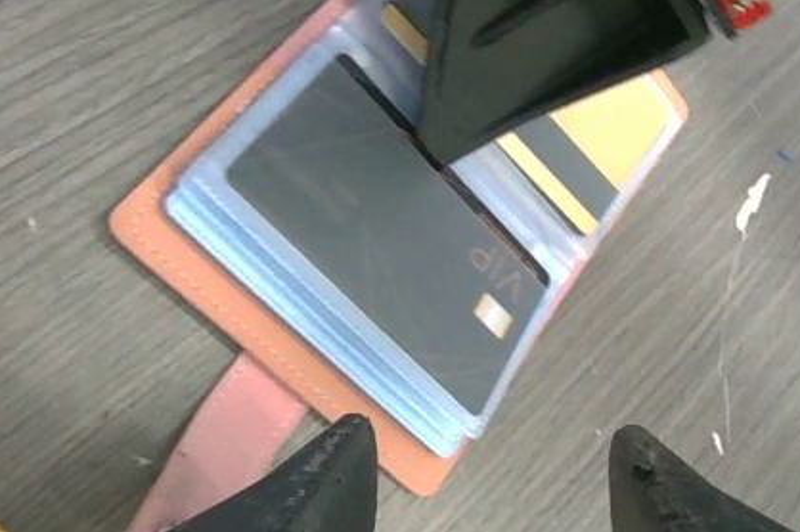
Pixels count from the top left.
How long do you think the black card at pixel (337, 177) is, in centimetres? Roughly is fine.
9
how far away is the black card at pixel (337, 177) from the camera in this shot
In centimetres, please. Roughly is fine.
20
